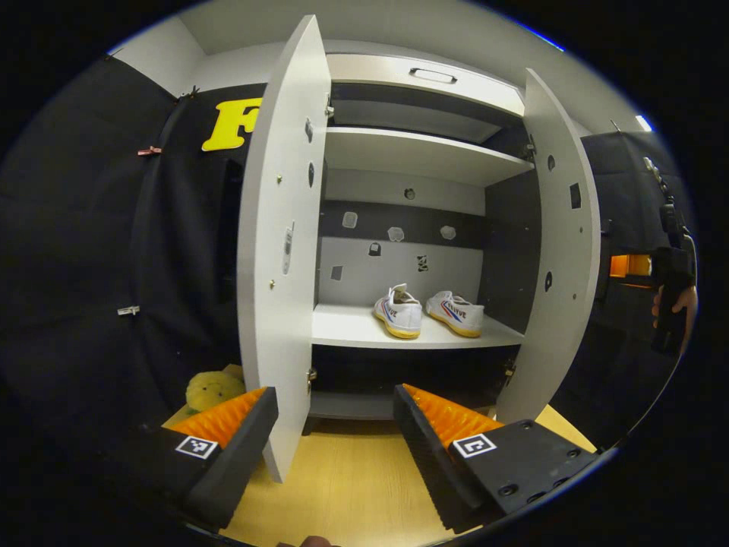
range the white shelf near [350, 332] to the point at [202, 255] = 25 inches
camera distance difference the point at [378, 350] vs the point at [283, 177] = 20 inches
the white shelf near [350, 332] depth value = 18 inches
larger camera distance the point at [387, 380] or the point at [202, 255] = the point at [202, 255]
